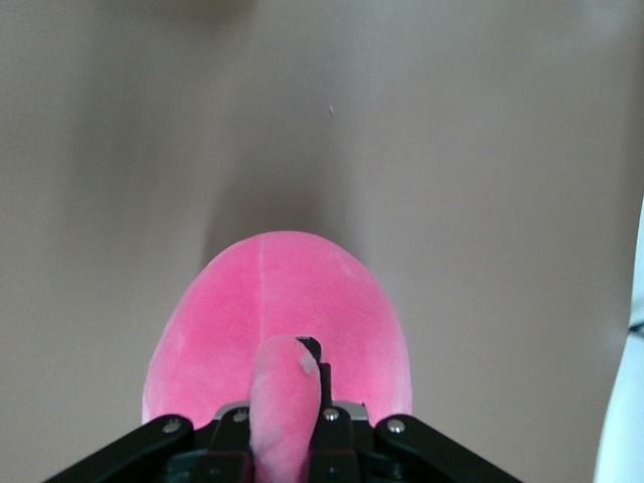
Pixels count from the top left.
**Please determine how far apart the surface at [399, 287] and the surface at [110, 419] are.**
32.6 cm

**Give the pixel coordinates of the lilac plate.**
I don't see any lilac plate in this image.

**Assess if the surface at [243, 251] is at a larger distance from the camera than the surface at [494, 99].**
no

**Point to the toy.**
[272, 292]

